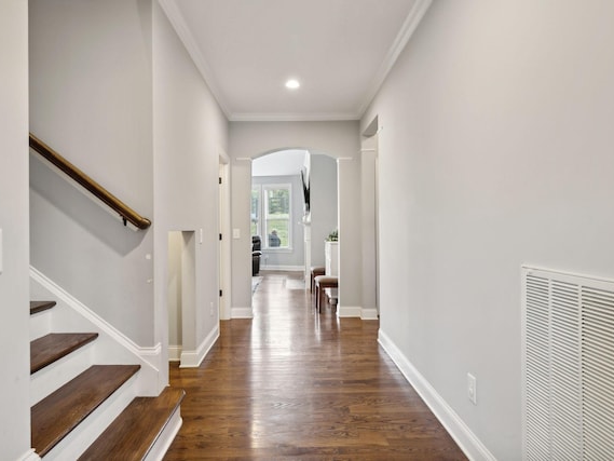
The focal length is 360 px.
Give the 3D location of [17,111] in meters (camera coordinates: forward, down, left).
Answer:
(1.06, -0.35, 0.86)

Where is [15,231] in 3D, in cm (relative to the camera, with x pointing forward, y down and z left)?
(104, 0, 85)

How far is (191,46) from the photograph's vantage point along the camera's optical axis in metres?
2.86

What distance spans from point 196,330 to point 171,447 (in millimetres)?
1207

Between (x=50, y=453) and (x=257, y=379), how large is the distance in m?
1.59

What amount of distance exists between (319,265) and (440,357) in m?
5.55

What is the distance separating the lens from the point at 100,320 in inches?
82.5

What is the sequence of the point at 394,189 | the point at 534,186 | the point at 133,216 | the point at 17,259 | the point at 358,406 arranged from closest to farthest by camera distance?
the point at 17,259, the point at 534,186, the point at 133,216, the point at 358,406, the point at 394,189

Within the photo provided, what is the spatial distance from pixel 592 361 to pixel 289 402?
5.92 feet

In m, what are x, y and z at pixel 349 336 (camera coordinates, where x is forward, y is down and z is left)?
(3.94, 1.14, -0.45)

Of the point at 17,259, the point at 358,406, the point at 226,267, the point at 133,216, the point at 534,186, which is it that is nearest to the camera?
the point at 17,259

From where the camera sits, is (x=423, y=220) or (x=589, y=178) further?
(x=423, y=220)

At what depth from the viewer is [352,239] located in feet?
15.6

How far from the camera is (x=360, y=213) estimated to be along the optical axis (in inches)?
187

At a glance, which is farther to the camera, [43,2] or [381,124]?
[381,124]

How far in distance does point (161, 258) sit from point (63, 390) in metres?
0.83

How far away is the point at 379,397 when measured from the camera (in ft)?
8.19

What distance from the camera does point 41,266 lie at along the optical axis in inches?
81.8

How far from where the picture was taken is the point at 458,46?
1.94 metres

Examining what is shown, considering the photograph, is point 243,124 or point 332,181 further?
point 332,181

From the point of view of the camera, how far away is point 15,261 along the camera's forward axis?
40.8 inches

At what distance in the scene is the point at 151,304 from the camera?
2113 mm

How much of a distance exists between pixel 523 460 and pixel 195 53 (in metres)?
3.31
